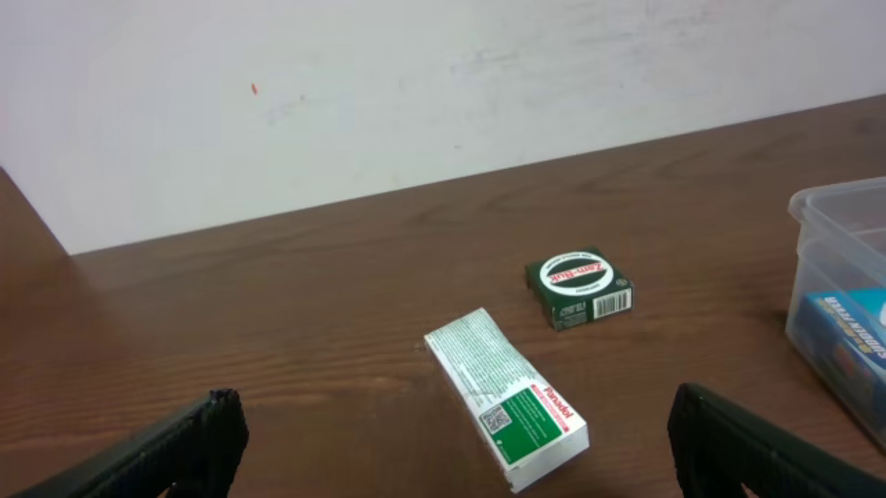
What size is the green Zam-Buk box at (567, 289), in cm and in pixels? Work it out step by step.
Real size ≈ 6.5 cm
Opposite edges: (539, 298), (621, 273)
Size in pixels = √((621 − 539)² + (298 − 273)²) = 86 px
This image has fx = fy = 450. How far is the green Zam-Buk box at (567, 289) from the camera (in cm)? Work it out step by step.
Distance from the camera = focal length × real size / size in pixels = 450 × 6.5 / 86 = 34.0 cm
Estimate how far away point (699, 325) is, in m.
0.315
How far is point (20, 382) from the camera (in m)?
0.414
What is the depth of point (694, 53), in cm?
53.8
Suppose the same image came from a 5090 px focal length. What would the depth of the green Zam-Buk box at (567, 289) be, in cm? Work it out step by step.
Distance from the camera = focal length × real size / size in pixels = 5090 × 6.5 / 86 = 384.7 cm
